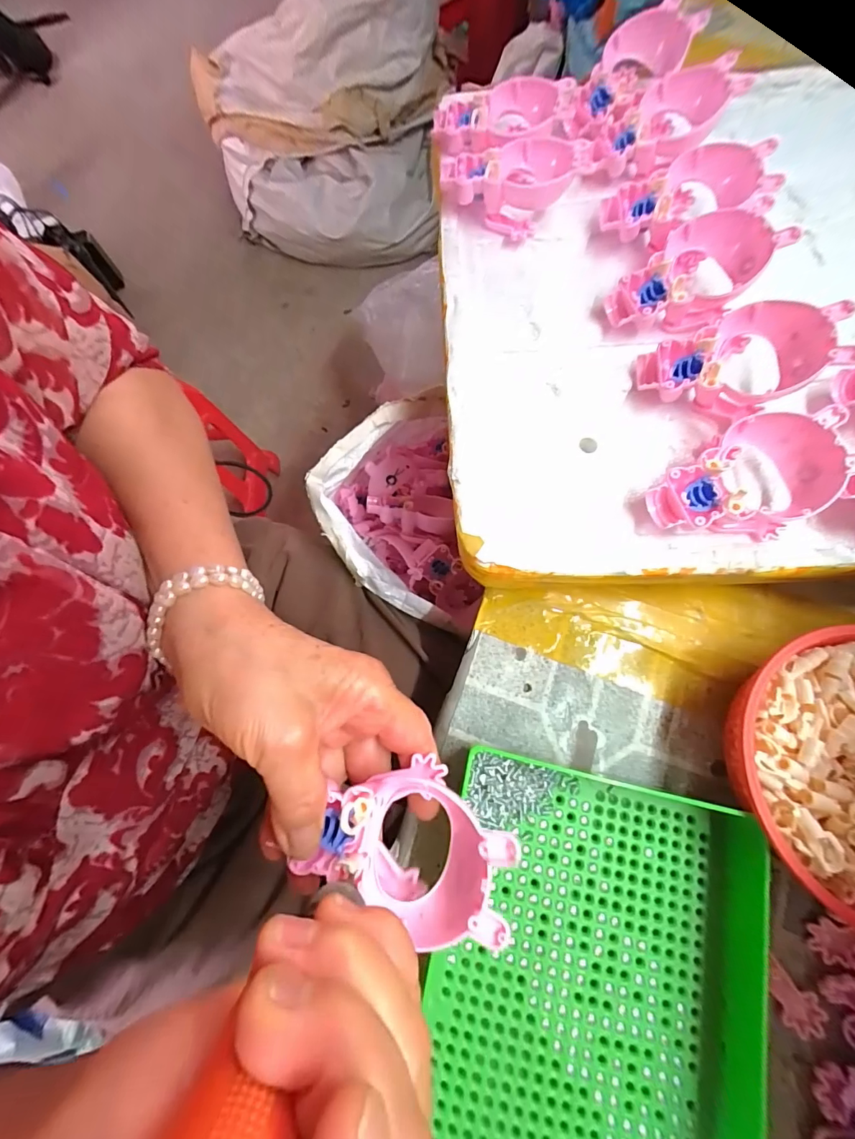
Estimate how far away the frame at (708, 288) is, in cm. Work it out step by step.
Endpoints: (615, 331), (747, 210)
Real size ≈ 11.6 cm
Size in the image = sqrt((747 - 615)^2 + (331 - 210)^2) = 179 px
Focal length ≈ 430 px
Depth = focal length * real size / size in the image = 430 * 11.6 / 179 = 27.9 cm
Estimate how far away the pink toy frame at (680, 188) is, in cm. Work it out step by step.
Endpoints: (599, 210), (776, 148)
Real size ≈ 13.1 cm
Size in the image = sqrt((776 - 599)^2 + (210 - 148)^2) = 188 px
Depth = focal length * real size / size in the image = 430 * 13.1 / 188 = 30.0 cm
